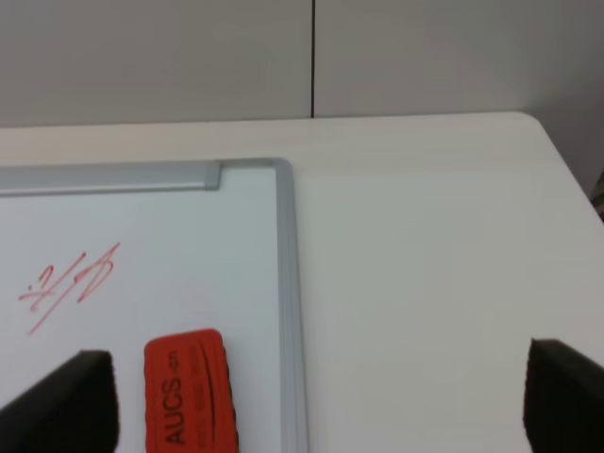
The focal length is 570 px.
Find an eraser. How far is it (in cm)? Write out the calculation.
Pixel: (190, 417)
Opposite edges: (145, 393), (231, 390)
Size in the image = √((231 - 145)² + (393 - 390)²) = 86 px
Real size ≈ 5.5 cm
Depth = focal length × real size / size in the image = 570 × 5.5 / 86 = 36.5 cm
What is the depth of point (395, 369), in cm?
42.3
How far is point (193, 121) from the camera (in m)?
0.645
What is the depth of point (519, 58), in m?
0.616
